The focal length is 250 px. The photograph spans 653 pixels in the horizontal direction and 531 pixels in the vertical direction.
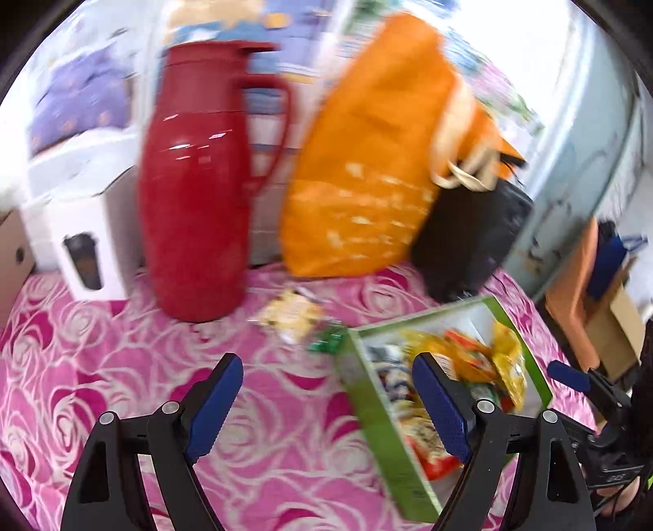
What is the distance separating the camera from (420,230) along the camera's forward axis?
0.42 meters

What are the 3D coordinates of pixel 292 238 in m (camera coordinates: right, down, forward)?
(-0.038, -0.052, 0.270)

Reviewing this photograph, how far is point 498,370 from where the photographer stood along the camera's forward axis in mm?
230

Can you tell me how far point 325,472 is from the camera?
0.622 feet

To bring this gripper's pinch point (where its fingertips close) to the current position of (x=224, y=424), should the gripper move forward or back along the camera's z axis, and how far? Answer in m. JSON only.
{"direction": "forward", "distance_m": 0.063}

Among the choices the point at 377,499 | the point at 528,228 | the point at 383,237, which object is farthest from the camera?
the point at 528,228

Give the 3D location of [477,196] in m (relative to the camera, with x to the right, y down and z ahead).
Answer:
(0.211, -0.126, 0.293)

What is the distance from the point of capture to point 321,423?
0.23 m

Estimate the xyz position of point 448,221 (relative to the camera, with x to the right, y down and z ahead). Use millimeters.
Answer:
(189, -102, 353)

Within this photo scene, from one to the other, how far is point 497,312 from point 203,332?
1.392ft

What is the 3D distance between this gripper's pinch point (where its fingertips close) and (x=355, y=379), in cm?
11.8

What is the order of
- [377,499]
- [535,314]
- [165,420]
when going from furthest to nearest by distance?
[535,314]
[377,499]
[165,420]

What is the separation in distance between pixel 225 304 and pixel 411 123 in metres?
0.30

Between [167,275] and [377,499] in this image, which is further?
[167,275]

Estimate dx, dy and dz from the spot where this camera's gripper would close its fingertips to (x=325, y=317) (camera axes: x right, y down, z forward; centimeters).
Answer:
(-0.3, 0.4, 18.4)

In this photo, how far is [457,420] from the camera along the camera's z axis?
6.7cm

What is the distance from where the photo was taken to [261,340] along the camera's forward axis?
0.27 metres

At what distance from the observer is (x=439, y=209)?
1.220 ft

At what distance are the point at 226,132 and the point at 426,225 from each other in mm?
350

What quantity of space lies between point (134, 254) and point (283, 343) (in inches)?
9.53

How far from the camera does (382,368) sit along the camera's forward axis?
256mm

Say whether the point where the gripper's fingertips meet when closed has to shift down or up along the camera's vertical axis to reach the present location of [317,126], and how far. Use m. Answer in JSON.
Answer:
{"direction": "up", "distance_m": 0.171}

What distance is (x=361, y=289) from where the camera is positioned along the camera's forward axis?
365 mm

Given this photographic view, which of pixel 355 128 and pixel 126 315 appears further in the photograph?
pixel 126 315

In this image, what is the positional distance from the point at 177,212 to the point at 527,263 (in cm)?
102.6

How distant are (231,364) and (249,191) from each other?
0.522 feet

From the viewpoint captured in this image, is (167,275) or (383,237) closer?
(167,275)
